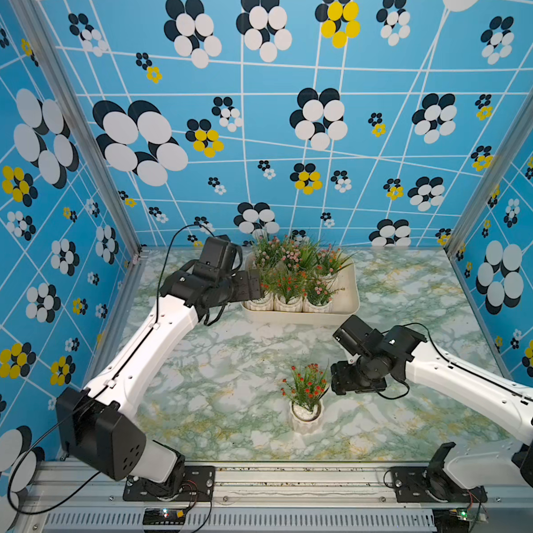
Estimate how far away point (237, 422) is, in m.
0.84
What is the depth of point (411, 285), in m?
1.12
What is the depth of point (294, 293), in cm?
94.5
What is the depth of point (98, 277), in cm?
102.8
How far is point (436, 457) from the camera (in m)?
0.68
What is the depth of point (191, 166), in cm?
101.1
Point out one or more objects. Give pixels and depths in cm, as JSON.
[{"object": "back left potted gypsophila", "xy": [269, 253], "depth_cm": 102.8}, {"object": "front right pink potted gypsophila", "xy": [301, 257], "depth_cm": 99.8}, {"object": "front centre potted gypsophila", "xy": [305, 389], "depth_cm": 73.8}, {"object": "middle centre potted gypsophila", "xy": [319, 289], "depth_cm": 93.2}]
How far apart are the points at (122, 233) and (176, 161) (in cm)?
35.7
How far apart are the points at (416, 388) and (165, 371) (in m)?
0.70
